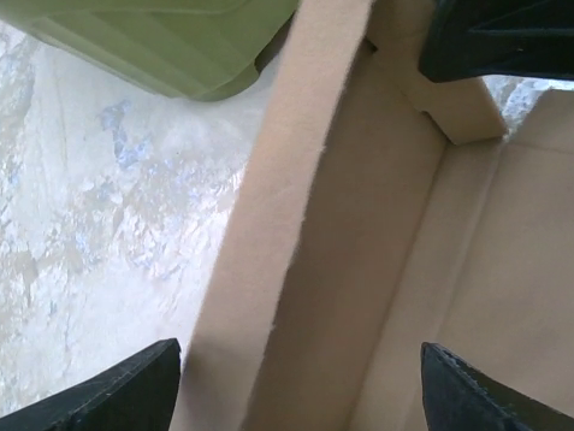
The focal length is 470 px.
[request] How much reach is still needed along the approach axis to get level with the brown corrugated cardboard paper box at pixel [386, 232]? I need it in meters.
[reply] 0.080
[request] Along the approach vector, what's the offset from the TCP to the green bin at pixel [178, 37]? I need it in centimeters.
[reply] 16.0
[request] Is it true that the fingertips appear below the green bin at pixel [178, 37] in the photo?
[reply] Yes
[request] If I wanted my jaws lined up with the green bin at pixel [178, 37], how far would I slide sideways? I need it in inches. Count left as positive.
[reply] +2.5
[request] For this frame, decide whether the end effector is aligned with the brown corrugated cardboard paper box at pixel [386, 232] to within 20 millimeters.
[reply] No
